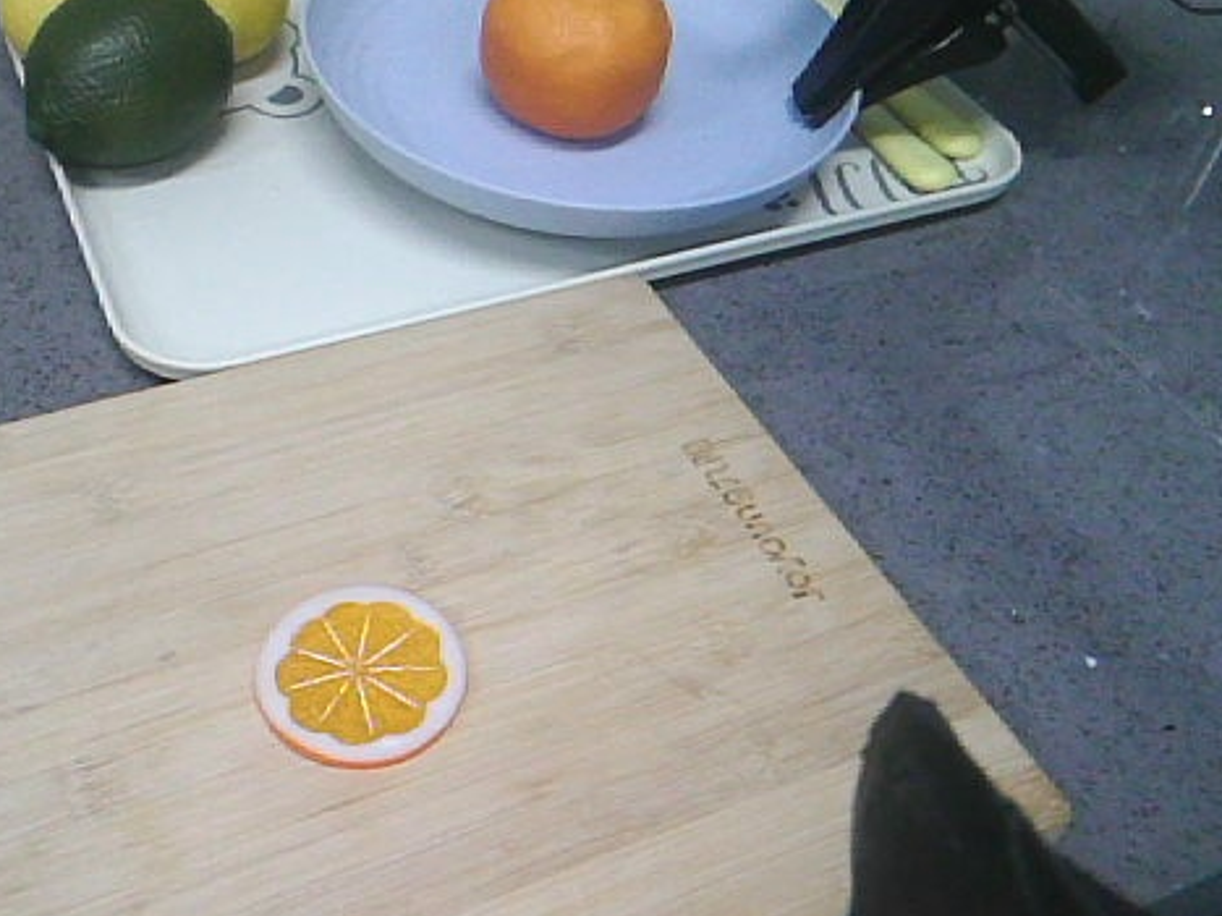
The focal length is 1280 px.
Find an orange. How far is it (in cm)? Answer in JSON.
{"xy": [571, 61], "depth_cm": 48.1}
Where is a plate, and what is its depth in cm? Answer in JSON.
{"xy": [723, 140], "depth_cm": 54.2}
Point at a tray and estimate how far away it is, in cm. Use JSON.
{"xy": [281, 244], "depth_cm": 49.1}
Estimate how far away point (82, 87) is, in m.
0.477
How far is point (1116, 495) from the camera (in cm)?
41.5
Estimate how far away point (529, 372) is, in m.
0.433
